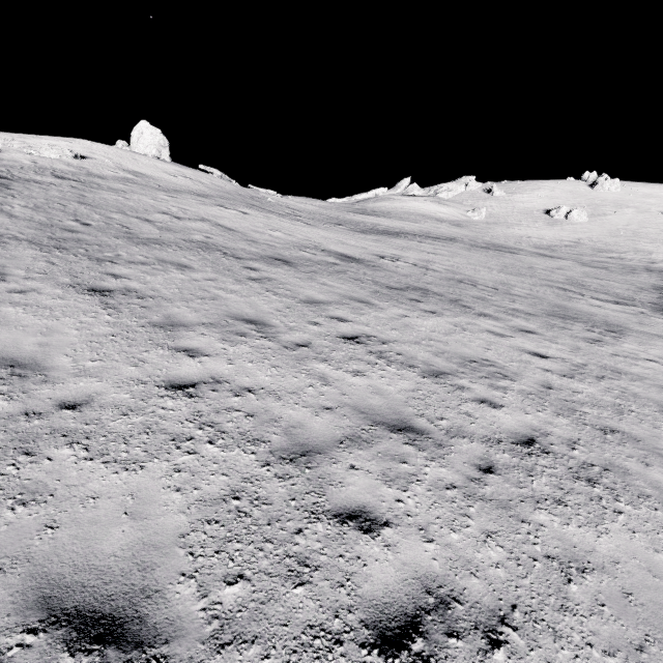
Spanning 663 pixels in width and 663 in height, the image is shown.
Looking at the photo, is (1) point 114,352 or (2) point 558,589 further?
(1) point 114,352

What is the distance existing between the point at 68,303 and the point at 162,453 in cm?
481

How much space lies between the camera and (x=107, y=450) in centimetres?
390

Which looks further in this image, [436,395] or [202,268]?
[202,268]

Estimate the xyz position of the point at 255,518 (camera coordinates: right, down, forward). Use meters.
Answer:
(-0.81, 1.99, 3.52)

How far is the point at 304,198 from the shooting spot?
59344 mm

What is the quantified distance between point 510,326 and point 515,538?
8824mm

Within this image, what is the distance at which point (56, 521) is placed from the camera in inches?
122

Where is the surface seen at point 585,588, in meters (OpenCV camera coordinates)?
(2.70, 2.74, 3.52)

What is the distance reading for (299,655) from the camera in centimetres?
257

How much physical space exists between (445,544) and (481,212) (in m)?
76.0

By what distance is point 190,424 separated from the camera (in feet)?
14.9

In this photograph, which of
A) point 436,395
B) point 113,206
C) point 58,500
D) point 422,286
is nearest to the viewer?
point 58,500

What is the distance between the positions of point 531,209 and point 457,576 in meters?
91.7

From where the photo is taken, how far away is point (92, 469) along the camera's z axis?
11.9 feet

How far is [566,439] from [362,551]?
4.78 meters

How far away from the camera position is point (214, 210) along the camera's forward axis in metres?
20.1

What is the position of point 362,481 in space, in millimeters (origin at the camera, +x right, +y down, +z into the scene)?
(393, 1924, 4262)

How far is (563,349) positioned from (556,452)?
19.7ft

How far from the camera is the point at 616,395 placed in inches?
321

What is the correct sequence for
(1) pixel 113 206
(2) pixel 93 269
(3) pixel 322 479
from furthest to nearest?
(1) pixel 113 206, (2) pixel 93 269, (3) pixel 322 479

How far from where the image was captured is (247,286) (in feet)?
32.3

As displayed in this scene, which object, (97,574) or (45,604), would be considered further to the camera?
(97,574)
